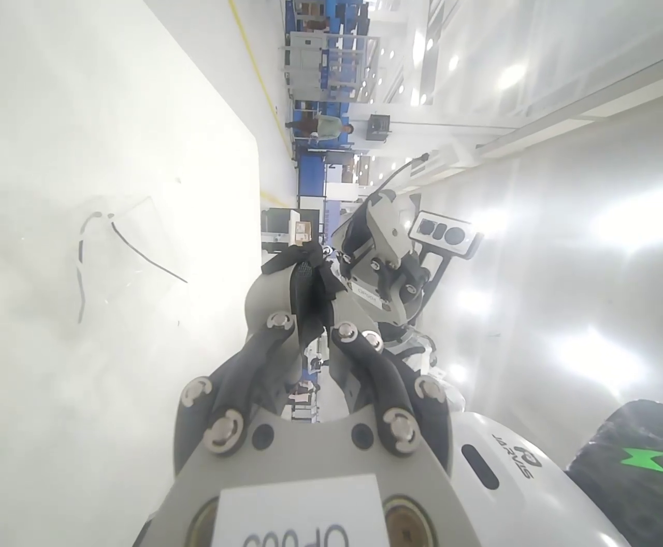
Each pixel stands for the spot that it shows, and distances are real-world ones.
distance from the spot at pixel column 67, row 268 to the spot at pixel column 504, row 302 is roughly 5.084 m
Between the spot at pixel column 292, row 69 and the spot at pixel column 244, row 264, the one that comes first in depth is the spot at pixel column 244, row 264.
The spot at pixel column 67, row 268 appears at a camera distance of 0.188 m.
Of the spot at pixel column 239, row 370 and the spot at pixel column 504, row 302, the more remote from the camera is the spot at pixel column 504, row 302.
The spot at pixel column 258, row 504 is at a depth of 0.047 m.
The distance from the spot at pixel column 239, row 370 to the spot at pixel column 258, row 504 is 0.035 m.
